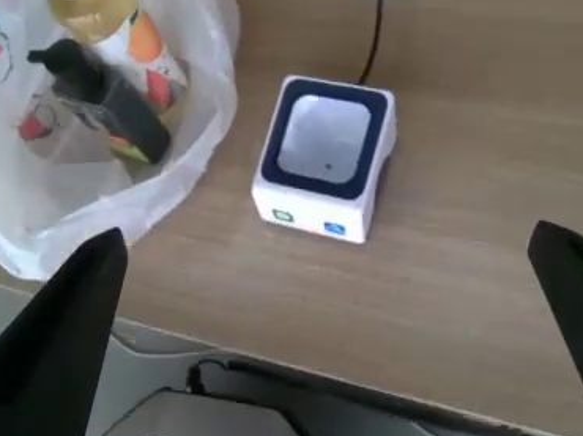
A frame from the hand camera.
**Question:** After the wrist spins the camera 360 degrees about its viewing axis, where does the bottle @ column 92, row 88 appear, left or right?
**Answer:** Left.

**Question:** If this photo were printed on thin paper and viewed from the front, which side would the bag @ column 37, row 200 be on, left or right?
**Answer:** Left.

